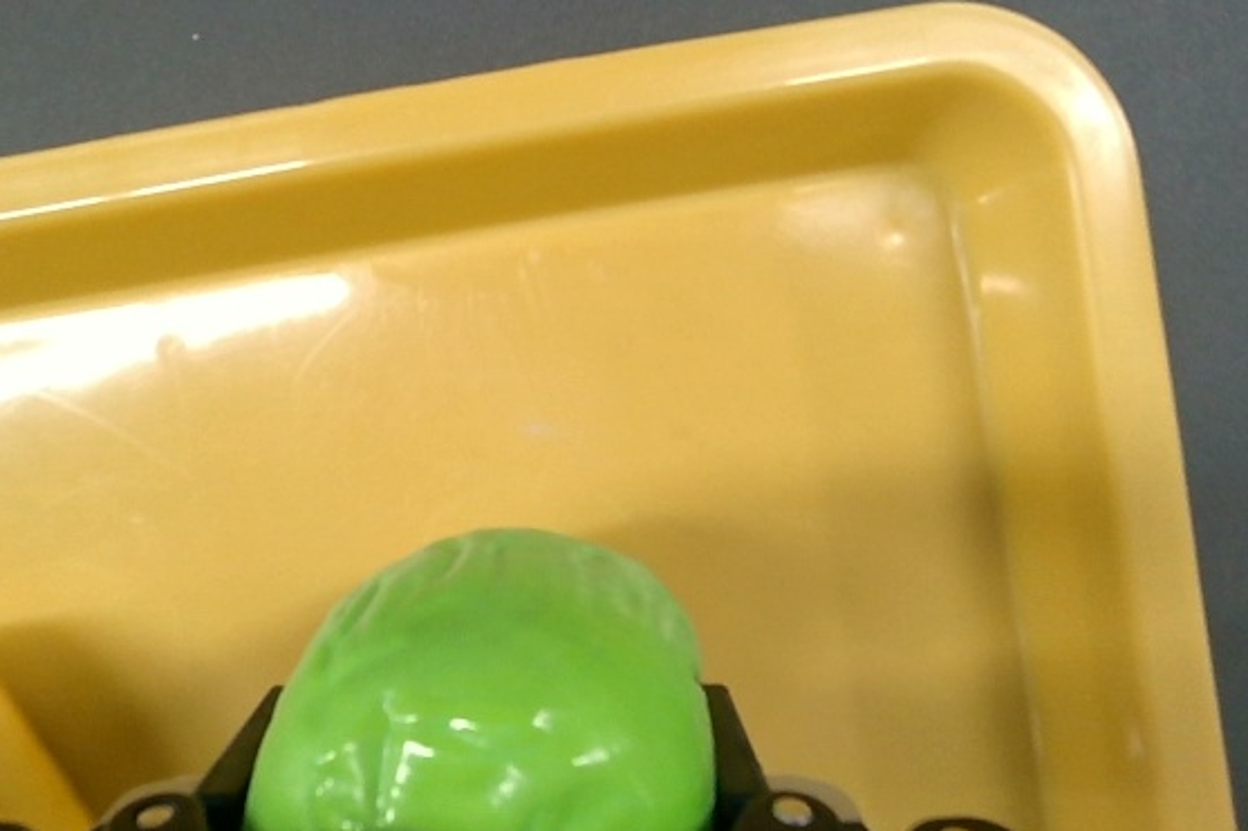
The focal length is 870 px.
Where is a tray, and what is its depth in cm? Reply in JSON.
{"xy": [713, 337], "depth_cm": 20.0}
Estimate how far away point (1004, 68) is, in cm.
17.0
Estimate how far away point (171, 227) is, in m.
0.18
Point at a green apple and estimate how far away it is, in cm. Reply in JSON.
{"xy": [478, 764], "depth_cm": 11.6}
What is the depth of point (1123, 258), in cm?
17.0
